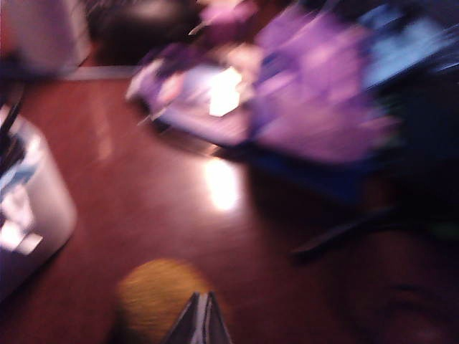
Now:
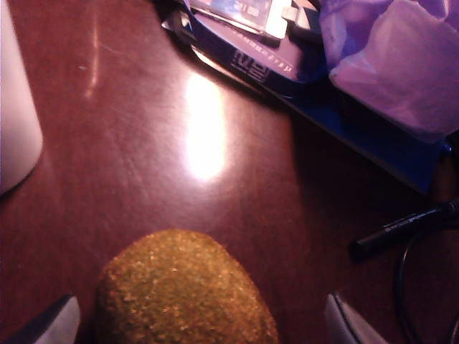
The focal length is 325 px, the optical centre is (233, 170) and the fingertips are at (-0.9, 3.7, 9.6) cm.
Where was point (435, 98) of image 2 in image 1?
[342, 138]
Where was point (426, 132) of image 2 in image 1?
[340, 163]
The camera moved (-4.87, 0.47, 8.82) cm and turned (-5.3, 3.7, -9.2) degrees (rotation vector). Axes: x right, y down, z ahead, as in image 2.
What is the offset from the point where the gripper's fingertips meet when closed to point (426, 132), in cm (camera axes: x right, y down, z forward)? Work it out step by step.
In image 1: (340, 163)
Lens distortion: small
Without the rotation = (340, 163) rotated by (5.3, -3.7, 9.2) degrees = (320, 149)
Parallax in x = 320 − 426 = -106 px
Pixels from centre = 320 − 233 = 87 px
Depth = (focal length × move right − pixels from centre × move ahead) / parallax = (325 × (-4.87) − 87 × 8.82) / (-106) = (-1582.75 − 767.34) / (-106) = -2350.09 / (-106) = 22.2 cm
Right of the camera ≈ 13.0 cm
Down from the camera ≈ -2.6 cm
Offset = (right, down, depth) − fingertips = (13.0, -2.6, 22.2) − (-0.9, 3.7, 9.6) = (13.9, -6.3, 12.6) cm
Between the fingers? no
